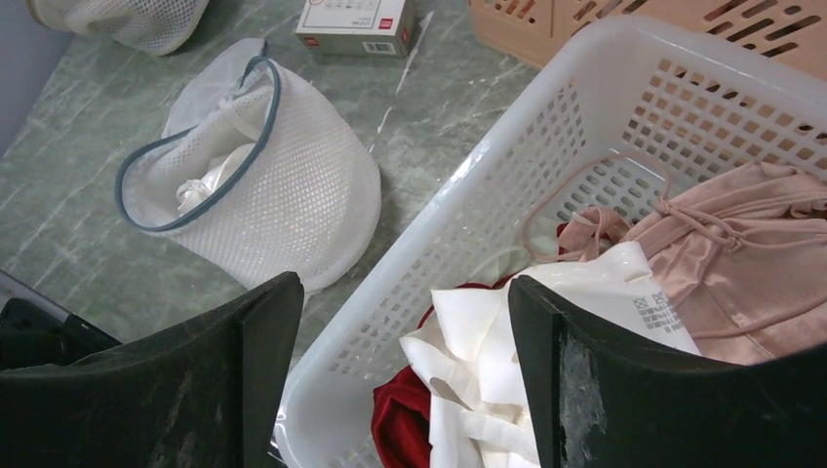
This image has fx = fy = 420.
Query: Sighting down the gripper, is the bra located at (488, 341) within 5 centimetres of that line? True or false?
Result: false
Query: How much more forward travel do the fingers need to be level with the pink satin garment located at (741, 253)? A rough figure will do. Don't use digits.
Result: eight centimetres
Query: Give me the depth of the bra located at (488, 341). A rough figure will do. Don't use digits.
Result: twenty-four centimetres
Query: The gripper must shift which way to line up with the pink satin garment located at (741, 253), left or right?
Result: right
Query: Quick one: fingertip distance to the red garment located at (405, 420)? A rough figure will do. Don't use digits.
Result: seventeen centimetres
